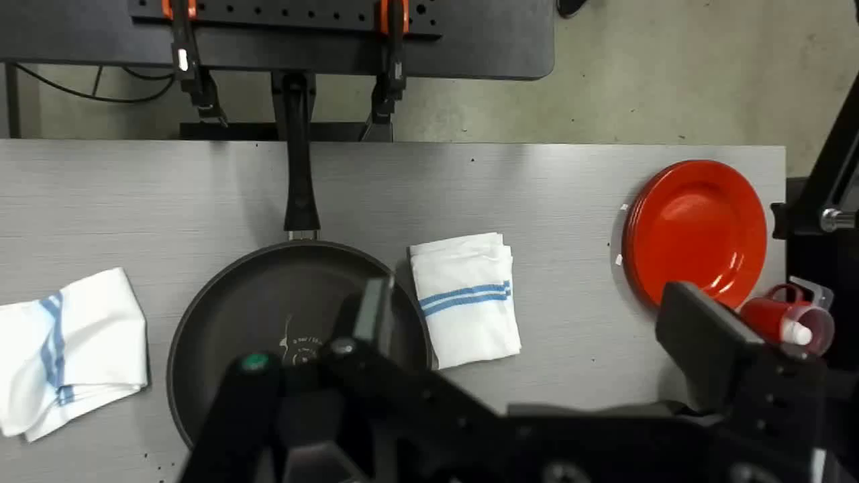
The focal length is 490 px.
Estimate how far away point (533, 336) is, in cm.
73.0
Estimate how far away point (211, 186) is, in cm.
60.9
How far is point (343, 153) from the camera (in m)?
0.651
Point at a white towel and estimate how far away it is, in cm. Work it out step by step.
Position in the image: (72, 334)
Endpoints: (46, 298), (85, 412)
Size in the image = √((85 − 46)² + (412 − 298)²) = 120 px
Physical size ≈ 14.1 cm
Distance = focal length × physical size ÷ size in the image = 490 × 14.1 ÷ 120 = 57.6 cm
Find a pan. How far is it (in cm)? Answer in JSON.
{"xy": [266, 306], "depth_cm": 62.4}
